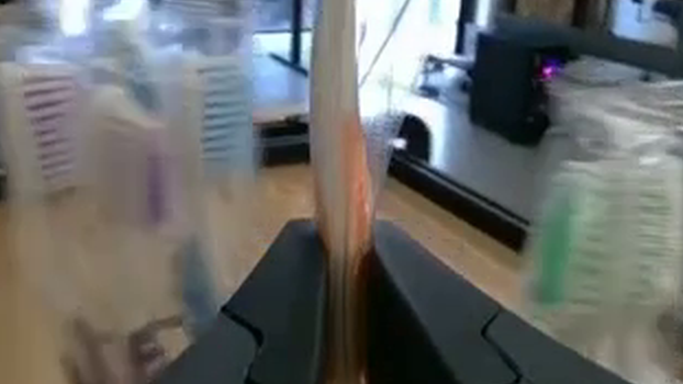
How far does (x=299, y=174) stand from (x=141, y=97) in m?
0.475

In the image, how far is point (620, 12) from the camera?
3.653 m

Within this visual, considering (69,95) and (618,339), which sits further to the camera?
(69,95)

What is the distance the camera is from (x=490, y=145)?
10.886 feet

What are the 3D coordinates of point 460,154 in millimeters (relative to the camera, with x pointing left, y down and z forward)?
(-512, -169, 3190)

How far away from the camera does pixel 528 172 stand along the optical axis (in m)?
3.059

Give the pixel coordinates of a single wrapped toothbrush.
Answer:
[352, 34]

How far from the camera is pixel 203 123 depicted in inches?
6.48

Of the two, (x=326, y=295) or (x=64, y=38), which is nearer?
(x=326, y=295)

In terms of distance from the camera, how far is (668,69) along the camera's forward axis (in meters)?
3.158

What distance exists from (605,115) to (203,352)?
8.9 centimetres

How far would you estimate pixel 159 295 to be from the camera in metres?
0.173

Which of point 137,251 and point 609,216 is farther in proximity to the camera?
point 137,251

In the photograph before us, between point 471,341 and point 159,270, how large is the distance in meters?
0.114

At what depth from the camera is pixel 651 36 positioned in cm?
340.7

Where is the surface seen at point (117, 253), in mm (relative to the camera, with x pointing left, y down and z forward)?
(54, 15, 169)

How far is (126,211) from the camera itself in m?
0.165

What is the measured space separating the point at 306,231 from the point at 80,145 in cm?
7.9
